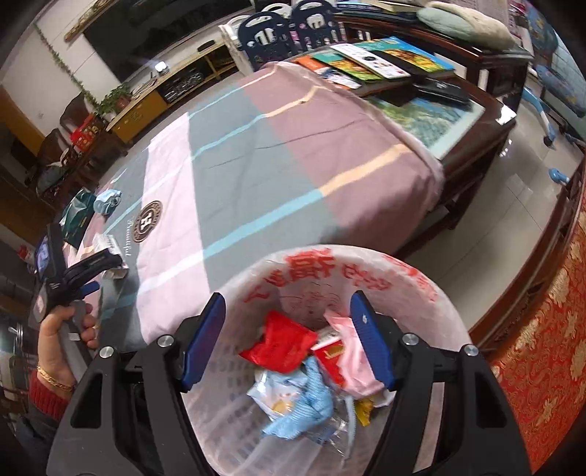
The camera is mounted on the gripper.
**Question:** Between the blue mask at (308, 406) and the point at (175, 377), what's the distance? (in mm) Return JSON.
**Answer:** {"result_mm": 195}

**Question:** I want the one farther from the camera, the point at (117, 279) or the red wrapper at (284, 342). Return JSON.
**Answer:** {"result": "point at (117, 279)"}

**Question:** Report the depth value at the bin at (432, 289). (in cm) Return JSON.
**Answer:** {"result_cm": 15.4}

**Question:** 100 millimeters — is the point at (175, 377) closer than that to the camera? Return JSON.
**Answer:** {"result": true}

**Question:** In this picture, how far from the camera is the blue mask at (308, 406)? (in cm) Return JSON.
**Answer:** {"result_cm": 19.1}

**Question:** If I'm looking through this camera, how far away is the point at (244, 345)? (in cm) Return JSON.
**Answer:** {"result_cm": 24.8}

